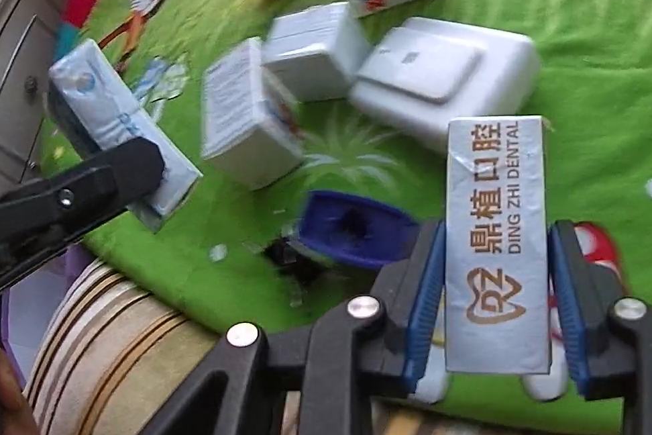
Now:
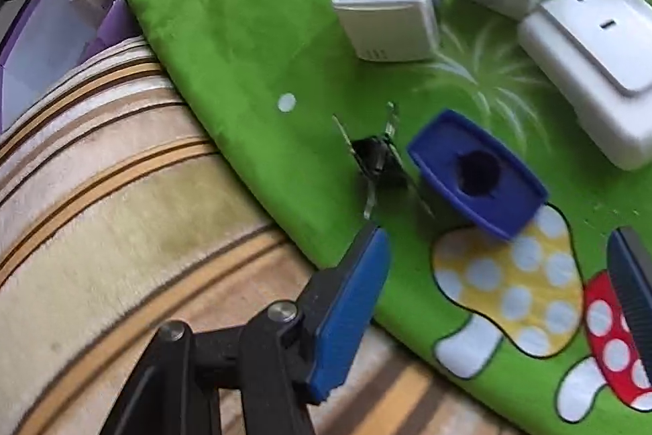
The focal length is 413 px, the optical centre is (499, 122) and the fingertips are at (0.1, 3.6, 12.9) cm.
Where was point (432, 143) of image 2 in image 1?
[314, 222]
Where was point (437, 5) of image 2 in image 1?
[284, 118]
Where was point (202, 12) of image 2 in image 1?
[131, 215]
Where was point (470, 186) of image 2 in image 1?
[353, 240]
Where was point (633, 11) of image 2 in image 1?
[431, 34]
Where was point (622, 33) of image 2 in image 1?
[425, 56]
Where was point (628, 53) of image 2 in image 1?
[431, 69]
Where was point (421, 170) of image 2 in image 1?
[318, 248]
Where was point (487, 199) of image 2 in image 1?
[366, 243]
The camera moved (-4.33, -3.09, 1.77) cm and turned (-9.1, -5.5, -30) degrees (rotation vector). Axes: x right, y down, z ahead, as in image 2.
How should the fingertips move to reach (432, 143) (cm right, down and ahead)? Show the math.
Match in image 1: (314, 222)
Lens distortion: too large to triangulate
Estimated depth ≈ 14.7 cm
Right of the camera = (x - centre x) * depth / focal length = (432 - 499) * 14.7 / 413 = -2.4 cm
Down from the camera = (y - centre y) * depth / focal length = (143 - 122) * 14.7 / 413 = 0.7 cm
From the fingertips = (right, down, depth) - fingertips = (-2.4, 0.7, 14.7) - (0.1, 3.6, 12.9) = (-2.5, -2.9, 1.8) cm
Between the fingers? no
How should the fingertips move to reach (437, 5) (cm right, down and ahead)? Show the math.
Match in image 1: (284, 118)
Lens distortion: too large to triangulate
Estimated depth ≈ 18.3 cm
Right of the camera ≈ -2.9 cm
Down from the camera ≈ -5.4 cm
From the fingertips = (right, down, depth) - fingertips = (-2.9, -5.4, 18.3) - (0.1, 3.6, 12.9) = (-3.0, -9.0, 5.4) cm
Between the fingers? no
